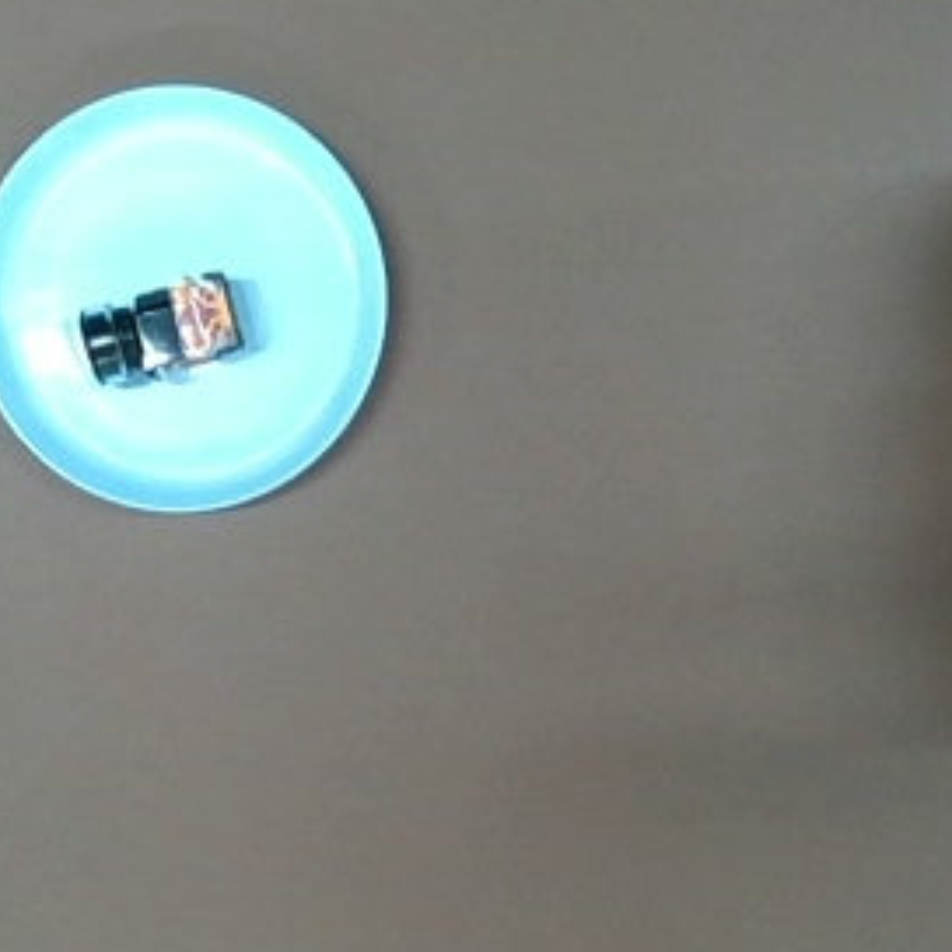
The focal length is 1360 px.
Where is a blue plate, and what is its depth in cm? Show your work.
Pixel: (159, 187)
Opposite edges: (178, 89), (178, 509)
Size in the image = 509 - 89 = 420 px
True size ≈ 18.4 cm
Distance = focal length · true size / size in the image = 1360 · 18.4 / 420 = 59.6 cm
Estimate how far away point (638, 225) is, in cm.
60.4
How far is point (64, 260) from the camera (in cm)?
60.7
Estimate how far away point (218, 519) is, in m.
0.624
